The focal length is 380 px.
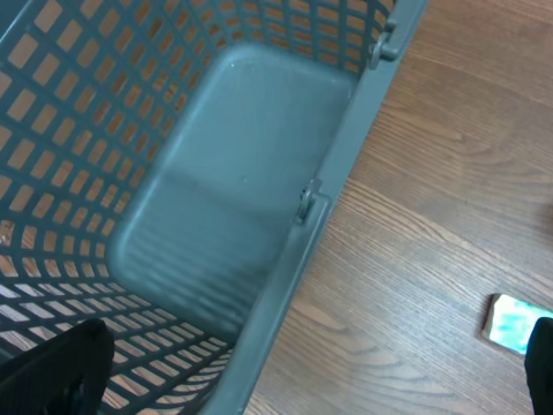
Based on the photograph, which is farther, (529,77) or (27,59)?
(529,77)

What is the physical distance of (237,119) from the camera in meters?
0.499

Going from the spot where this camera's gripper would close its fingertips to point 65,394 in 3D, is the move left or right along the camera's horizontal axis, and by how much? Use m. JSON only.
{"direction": "left", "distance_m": 0.046}

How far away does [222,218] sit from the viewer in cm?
46.7

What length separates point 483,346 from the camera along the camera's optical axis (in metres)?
0.397

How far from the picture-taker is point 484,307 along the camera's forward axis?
0.407 metres

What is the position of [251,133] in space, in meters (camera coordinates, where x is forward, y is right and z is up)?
(0.490, -0.031, 0.096)

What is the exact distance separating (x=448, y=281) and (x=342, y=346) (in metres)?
0.145

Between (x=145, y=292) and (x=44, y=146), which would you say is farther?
(x=145, y=292)

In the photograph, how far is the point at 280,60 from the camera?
19.94 inches

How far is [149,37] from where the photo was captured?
0.405 m

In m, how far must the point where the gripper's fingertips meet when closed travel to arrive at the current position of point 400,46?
0.178

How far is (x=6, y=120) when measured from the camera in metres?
0.317

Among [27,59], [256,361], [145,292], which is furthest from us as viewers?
[145,292]

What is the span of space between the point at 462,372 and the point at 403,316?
86 millimetres

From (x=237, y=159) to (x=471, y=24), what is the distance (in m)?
0.379

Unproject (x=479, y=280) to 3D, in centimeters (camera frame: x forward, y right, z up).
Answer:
(41.5, 23.7, -8.5)

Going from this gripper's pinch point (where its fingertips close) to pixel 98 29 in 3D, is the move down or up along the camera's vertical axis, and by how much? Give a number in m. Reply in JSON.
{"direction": "up", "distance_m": 0.196}

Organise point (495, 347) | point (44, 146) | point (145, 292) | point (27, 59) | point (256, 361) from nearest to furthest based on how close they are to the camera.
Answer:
point (256, 361), point (27, 59), point (44, 146), point (495, 347), point (145, 292)

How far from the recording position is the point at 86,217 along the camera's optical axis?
429 mm

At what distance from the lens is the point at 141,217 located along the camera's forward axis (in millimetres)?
486

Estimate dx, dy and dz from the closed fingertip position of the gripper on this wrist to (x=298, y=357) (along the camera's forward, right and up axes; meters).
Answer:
(0.339, 0.019, -0.141)

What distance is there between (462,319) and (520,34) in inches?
15.60

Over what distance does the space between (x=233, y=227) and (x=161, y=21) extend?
0.788 ft

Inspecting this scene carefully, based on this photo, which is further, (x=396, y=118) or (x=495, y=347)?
(x=396, y=118)

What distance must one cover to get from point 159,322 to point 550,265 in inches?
17.25

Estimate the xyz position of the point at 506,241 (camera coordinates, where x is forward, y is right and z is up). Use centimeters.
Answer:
(42.0, 27.3, -4.1)
